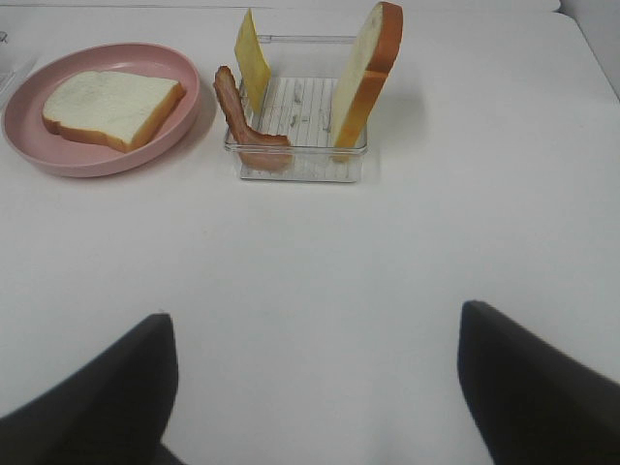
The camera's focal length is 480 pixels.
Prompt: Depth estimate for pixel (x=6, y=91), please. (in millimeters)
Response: 578 millimeters

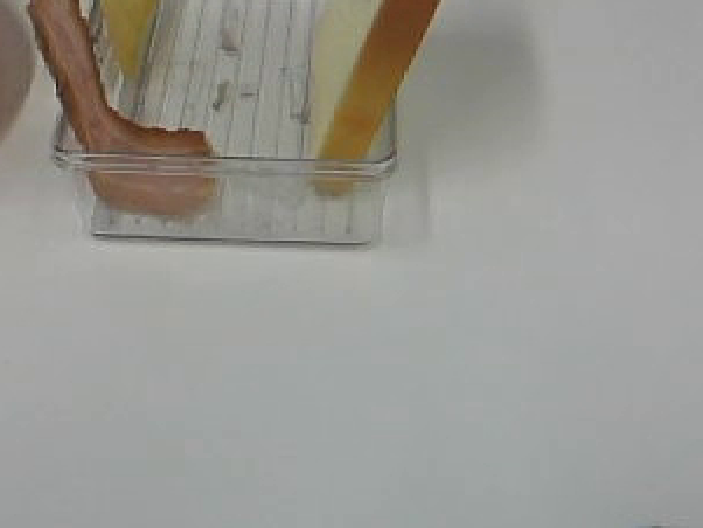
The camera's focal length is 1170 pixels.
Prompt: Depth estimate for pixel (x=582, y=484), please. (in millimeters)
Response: 399 millimeters

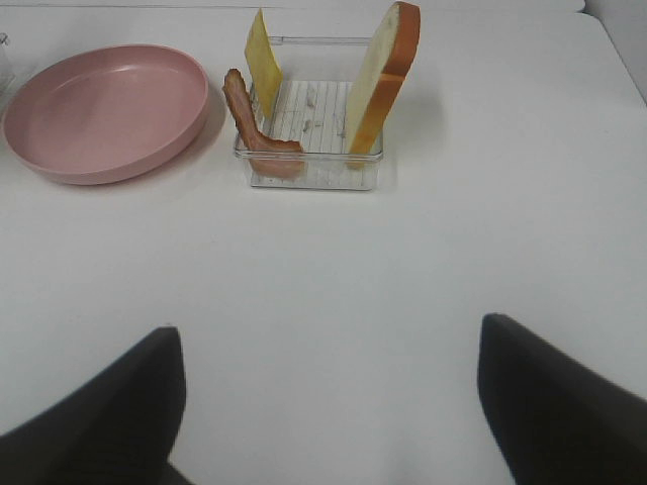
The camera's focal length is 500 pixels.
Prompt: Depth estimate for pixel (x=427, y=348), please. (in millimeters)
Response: 368 millimeters

